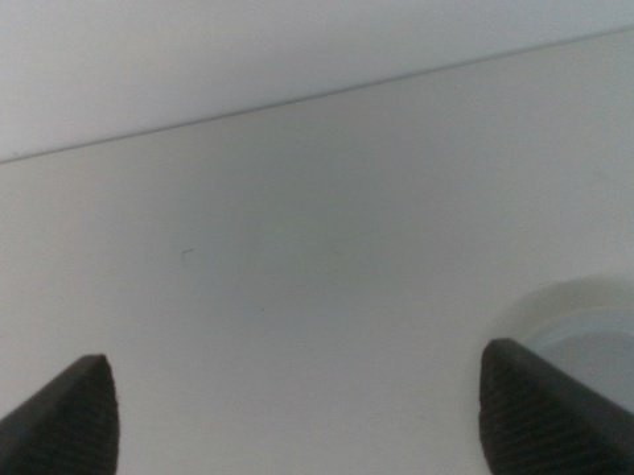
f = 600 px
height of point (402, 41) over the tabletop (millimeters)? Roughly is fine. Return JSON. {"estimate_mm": 56}
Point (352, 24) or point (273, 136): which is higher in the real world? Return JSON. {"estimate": "point (352, 24)"}
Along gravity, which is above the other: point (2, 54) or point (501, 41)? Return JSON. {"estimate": "point (2, 54)"}
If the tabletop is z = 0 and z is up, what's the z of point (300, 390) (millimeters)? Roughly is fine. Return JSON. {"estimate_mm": 0}
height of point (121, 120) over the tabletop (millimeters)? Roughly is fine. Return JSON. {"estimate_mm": 25}
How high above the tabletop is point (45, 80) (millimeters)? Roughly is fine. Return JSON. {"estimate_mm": 84}
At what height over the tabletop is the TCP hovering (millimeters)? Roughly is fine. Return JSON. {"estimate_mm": 296}
